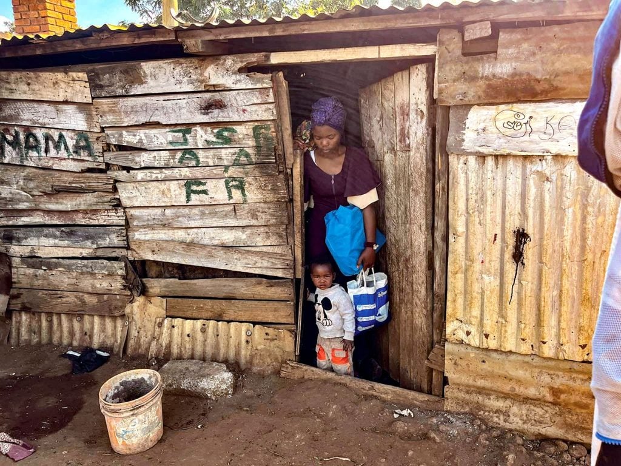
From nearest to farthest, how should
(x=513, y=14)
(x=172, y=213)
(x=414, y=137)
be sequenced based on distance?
(x=513, y=14), (x=414, y=137), (x=172, y=213)

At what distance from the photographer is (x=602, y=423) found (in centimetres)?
122

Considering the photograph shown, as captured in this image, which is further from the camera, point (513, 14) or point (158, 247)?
point (158, 247)

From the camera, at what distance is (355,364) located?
183 inches

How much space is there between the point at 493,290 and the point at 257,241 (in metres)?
2.01

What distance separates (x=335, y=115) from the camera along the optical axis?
155 inches

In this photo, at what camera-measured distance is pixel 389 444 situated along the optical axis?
3543 millimetres

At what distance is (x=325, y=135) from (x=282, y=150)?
38 cm

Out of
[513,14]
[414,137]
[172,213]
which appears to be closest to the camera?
[513,14]

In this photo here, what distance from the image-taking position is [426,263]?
379cm

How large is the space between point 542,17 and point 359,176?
1.67 metres

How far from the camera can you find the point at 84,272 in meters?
4.79

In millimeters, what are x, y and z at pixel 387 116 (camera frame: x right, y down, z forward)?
(620, -936, 3896)

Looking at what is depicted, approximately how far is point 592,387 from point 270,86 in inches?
126

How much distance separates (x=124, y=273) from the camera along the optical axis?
4.67 m

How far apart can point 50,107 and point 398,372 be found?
3898 mm

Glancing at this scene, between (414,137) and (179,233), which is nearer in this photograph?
(414,137)

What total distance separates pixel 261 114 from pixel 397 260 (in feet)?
5.39

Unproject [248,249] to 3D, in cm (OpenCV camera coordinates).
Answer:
(-56, 14, 437)

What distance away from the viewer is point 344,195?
3982 mm

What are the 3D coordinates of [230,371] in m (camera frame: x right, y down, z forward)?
(-0.74, 1.28, 4.49)

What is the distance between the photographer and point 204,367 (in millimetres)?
4398

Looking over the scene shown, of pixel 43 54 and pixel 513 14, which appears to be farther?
pixel 43 54
